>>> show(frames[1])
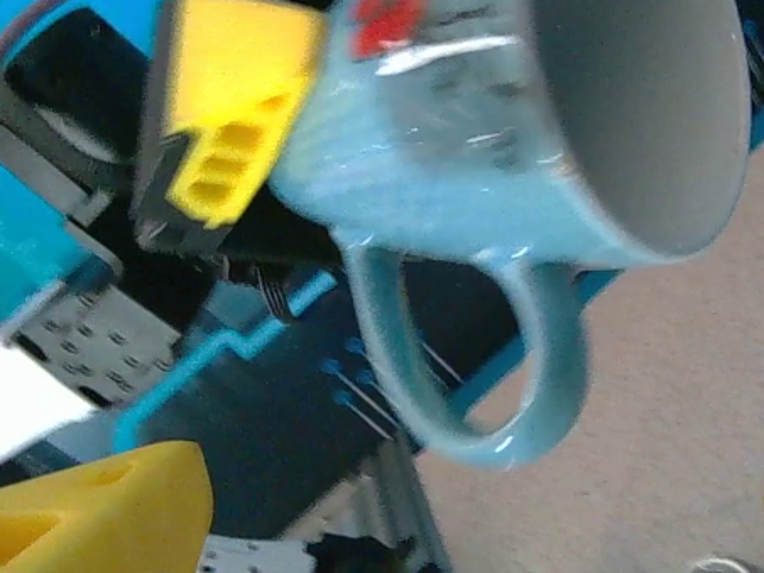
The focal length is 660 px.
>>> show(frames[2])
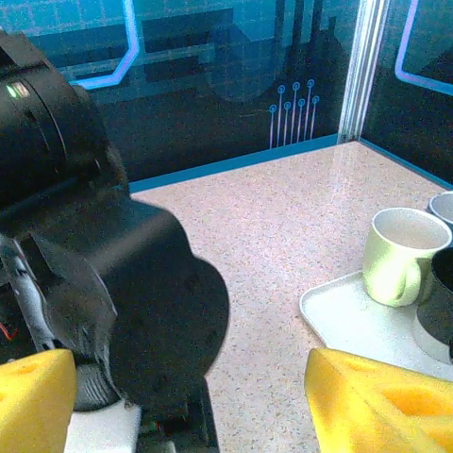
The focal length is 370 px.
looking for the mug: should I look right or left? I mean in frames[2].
Right
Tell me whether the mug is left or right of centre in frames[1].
Right
